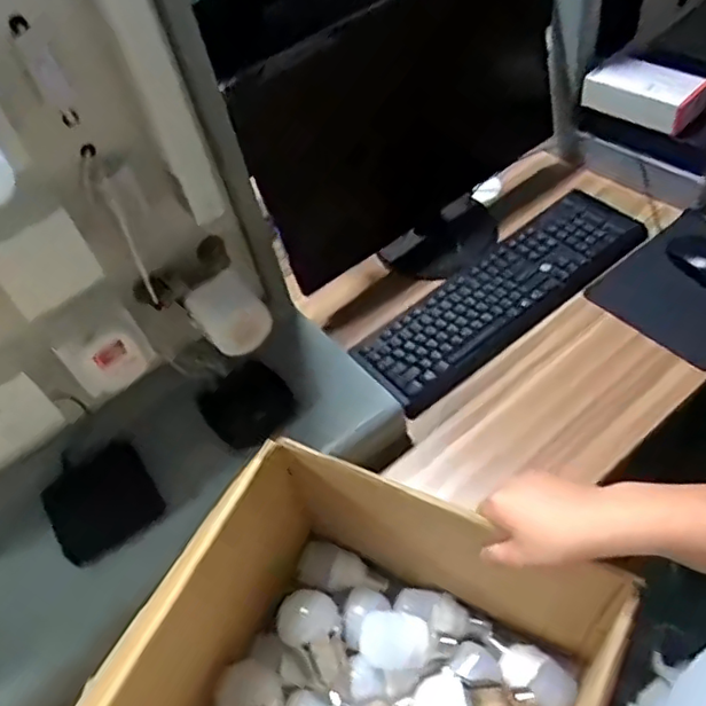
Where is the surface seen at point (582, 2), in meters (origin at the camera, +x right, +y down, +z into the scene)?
(0.426, -0.648, 1.236)

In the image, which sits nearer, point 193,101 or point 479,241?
point 193,101

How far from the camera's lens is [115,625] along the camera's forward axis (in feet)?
2.427

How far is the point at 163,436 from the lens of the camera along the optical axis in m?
0.828

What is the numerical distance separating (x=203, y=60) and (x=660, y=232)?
2.302 ft

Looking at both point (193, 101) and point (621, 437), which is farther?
point (621, 437)

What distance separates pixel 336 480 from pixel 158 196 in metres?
0.361

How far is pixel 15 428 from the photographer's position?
72.6 cm

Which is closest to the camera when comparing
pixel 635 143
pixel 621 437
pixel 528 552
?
pixel 528 552

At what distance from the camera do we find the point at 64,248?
0.652 metres

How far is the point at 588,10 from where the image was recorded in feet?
4.144

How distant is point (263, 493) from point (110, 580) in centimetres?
19.8

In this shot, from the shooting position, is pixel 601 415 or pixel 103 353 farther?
pixel 601 415

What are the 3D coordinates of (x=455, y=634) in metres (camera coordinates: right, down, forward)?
(0.099, 0.272, 0.644)

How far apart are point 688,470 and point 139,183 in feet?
2.868

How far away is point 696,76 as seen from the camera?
3.317 ft

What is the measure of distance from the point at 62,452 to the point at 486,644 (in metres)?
0.531

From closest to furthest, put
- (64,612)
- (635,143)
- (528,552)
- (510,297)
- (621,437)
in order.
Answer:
1. (528,552)
2. (64,612)
3. (621,437)
4. (510,297)
5. (635,143)

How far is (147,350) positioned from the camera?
0.756 m

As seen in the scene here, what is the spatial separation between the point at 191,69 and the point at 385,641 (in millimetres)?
594

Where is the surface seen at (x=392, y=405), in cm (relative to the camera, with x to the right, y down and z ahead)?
(5.0, 6.5, 83.7)

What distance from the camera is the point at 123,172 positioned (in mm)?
686

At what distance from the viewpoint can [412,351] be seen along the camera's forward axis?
928 millimetres
